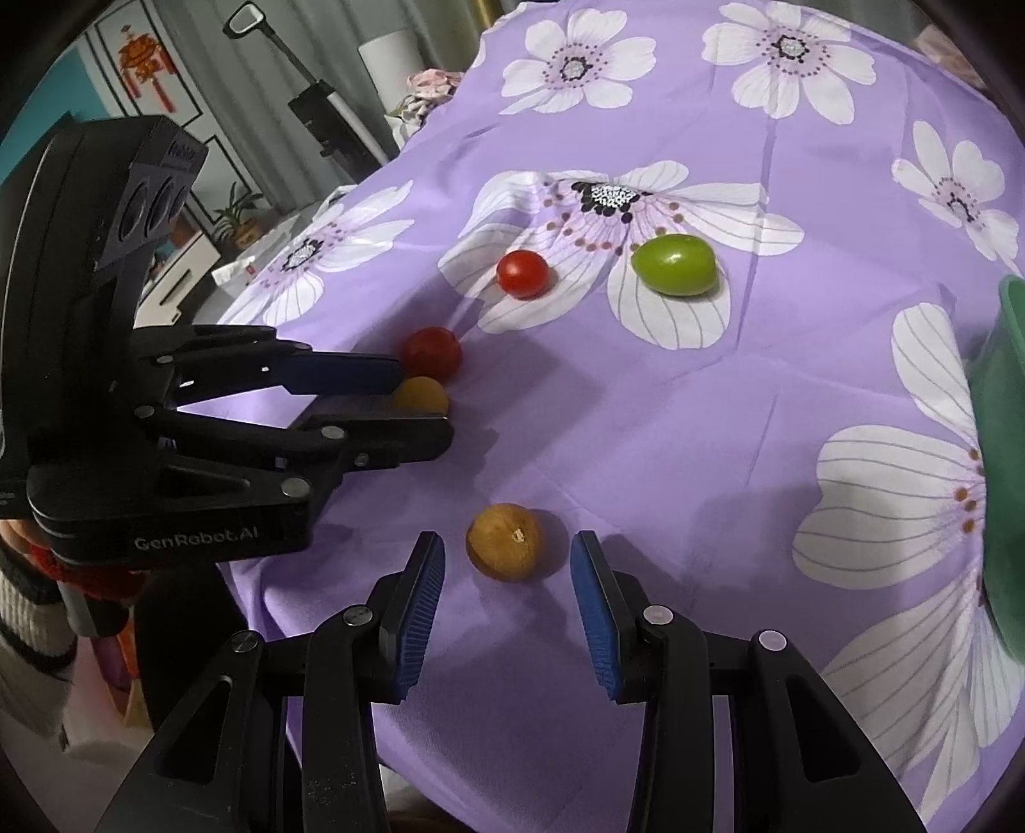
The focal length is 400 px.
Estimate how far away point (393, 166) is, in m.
0.433
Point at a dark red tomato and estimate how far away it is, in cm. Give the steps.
Pixel: (521, 273)
Edges: (496, 274), (549, 274)
Span in the image = 549 - 496 = 53 px
True span ≈ 2.9 cm
Distance from the camera = focal length * true span / span in the image = 400 * 2.9 / 53 = 21.9 cm
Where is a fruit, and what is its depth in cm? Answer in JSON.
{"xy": [674, 264], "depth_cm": 17.3}
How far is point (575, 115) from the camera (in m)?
0.381
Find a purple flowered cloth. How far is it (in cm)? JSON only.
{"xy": [767, 446], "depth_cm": 13.7}
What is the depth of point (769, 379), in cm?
15.1
